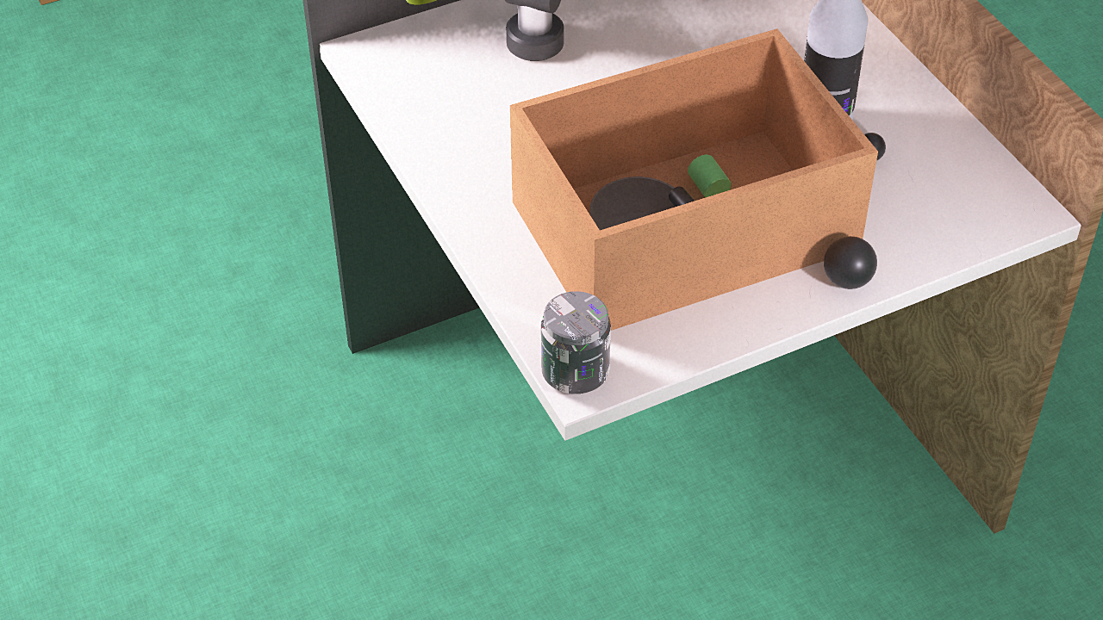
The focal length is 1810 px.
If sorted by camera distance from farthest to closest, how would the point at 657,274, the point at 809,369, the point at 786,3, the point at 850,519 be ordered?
the point at 809,369, the point at 850,519, the point at 786,3, the point at 657,274

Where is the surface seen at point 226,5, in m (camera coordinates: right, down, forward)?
(-0.679, -0.636, 3.776)

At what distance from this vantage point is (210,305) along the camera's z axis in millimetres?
3200

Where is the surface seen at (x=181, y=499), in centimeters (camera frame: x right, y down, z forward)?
(-59.6, 30.5, 291.4)

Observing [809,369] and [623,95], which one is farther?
[809,369]

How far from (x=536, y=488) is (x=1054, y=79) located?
1.07 meters

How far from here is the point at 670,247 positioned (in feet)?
7.15

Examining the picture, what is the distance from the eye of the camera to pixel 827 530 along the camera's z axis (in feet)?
9.41

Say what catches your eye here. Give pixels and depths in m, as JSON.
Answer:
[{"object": "jar", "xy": [576, 343], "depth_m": 2.104}, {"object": "ball", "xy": [850, 263], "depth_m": 2.242}]

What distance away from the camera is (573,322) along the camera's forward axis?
211.4 centimetres

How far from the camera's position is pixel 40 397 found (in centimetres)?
305.9

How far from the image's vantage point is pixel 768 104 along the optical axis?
2445 mm

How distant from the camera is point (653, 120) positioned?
7.820ft

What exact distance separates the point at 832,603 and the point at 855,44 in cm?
90.1

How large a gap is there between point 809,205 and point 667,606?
808mm

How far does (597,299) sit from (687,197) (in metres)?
0.24

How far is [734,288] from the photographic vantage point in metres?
2.29

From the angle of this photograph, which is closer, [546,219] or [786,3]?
[546,219]
